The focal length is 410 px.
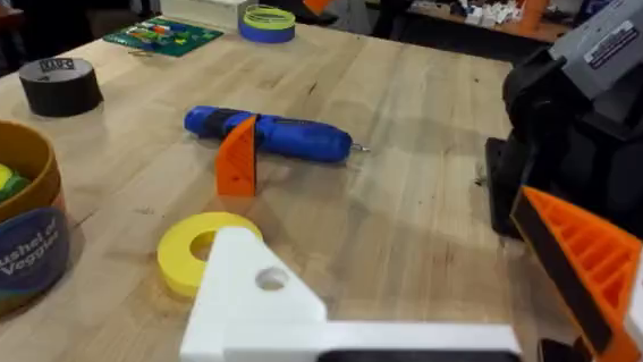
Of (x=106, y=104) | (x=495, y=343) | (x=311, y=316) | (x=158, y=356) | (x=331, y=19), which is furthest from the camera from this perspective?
(x=331, y=19)

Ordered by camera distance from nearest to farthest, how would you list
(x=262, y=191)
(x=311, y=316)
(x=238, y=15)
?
1. (x=311, y=316)
2. (x=262, y=191)
3. (x=238, y=15)

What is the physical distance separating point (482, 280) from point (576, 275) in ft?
0.73

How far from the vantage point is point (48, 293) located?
32.3 cm

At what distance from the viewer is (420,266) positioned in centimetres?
38.0

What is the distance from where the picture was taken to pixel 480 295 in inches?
14.11

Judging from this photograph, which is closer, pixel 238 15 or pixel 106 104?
pixel 106 104

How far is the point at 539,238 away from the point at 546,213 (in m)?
0.01

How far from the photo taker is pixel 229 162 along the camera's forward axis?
16.45 inches

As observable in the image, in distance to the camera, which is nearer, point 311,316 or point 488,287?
point 311,316

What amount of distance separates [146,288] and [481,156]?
43.1 centimetres

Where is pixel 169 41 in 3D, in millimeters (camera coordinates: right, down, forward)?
(-288, -265, 784)

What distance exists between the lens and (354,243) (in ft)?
1.30

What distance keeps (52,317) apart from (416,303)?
28.1 cm

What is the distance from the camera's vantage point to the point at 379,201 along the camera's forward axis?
17.73 inches

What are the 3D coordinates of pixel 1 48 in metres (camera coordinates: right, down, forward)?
(-1.793, -0.744, 2.324)

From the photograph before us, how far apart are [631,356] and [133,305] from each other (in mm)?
312

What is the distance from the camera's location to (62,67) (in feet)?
1.82

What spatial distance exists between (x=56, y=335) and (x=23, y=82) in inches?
14.64

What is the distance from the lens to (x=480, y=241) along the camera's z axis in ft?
1.36

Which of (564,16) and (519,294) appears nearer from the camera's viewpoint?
(519,294)

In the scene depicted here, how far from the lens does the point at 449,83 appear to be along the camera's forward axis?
74.8 cm

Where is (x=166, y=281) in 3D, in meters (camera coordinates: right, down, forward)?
(-0.126, 0.082, 0.336)
